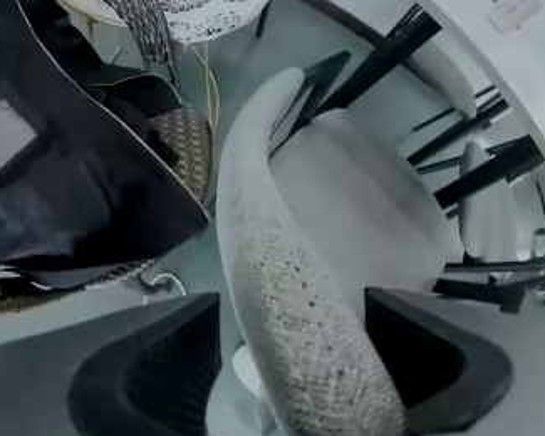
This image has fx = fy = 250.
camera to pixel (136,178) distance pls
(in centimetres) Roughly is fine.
35 cm

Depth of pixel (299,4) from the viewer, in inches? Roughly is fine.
46 in

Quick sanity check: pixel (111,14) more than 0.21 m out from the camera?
yes

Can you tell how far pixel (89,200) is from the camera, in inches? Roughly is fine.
12 in

